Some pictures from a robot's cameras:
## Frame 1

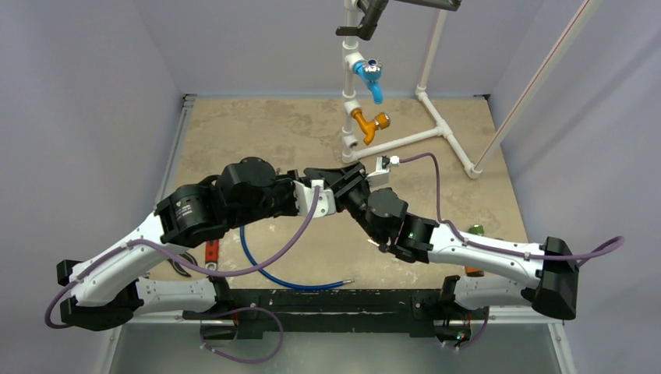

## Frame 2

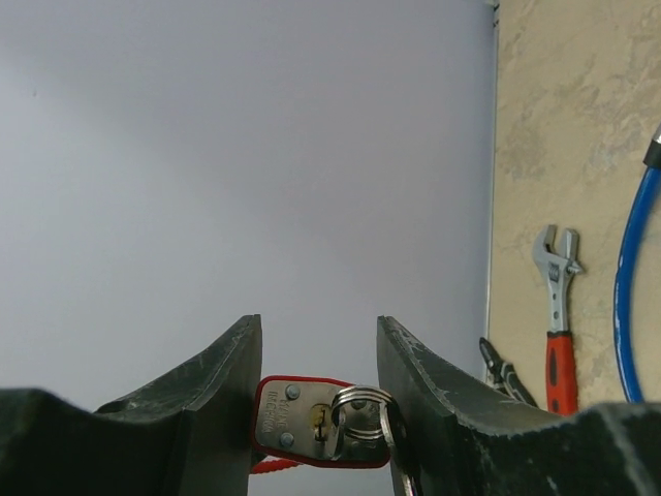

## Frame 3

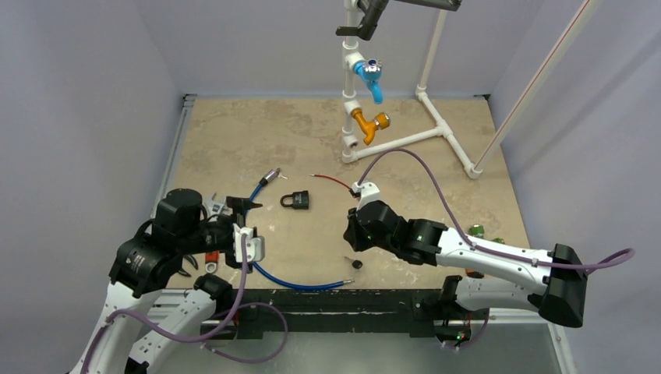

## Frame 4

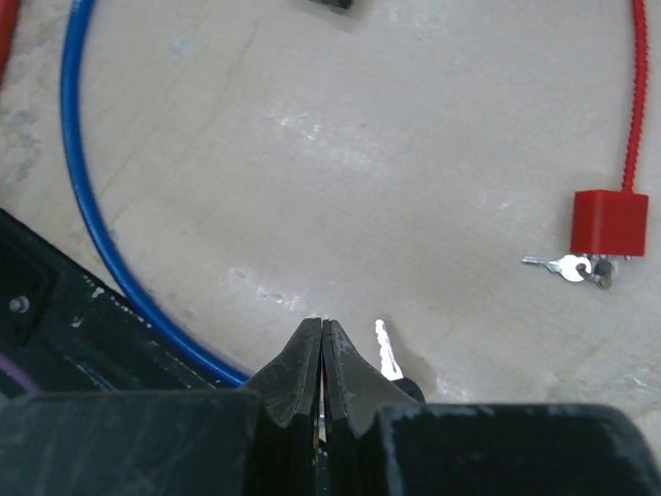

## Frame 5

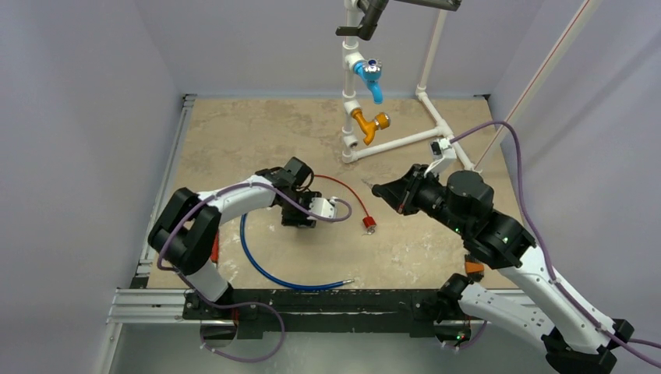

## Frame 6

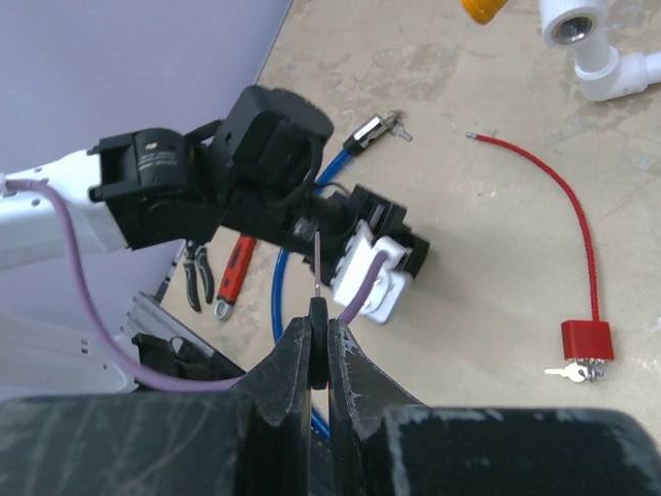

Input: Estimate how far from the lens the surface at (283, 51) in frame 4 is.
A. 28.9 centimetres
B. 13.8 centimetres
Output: A
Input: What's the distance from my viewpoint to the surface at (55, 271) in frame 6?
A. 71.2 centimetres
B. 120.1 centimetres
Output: A
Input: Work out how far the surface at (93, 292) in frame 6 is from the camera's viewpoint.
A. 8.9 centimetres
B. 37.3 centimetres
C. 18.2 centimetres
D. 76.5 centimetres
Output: D
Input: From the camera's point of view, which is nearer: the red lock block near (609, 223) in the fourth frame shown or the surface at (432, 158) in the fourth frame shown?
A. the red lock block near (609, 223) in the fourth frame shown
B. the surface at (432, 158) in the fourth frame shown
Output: A
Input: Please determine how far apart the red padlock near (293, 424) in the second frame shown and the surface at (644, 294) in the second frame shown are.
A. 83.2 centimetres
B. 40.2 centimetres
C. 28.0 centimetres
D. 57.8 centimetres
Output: B
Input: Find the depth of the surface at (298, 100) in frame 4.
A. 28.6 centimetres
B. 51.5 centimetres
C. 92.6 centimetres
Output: A
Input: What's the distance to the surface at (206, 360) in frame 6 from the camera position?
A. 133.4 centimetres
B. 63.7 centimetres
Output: B
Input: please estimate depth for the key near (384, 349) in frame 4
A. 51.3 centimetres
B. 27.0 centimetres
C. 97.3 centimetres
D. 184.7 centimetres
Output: B
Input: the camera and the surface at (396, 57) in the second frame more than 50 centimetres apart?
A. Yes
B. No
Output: A
